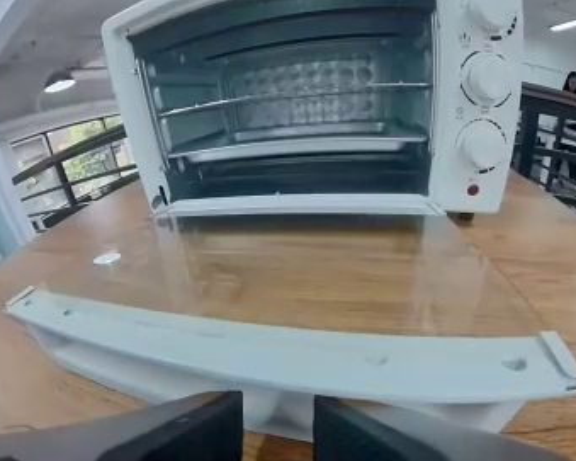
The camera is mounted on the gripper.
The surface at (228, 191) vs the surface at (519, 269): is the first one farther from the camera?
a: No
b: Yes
b
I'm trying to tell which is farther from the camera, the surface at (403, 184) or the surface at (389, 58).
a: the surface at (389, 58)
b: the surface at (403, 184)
a
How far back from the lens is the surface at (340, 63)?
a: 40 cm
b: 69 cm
a
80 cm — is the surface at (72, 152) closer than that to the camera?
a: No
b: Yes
a
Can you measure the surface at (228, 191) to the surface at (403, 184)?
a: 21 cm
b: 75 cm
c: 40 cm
a
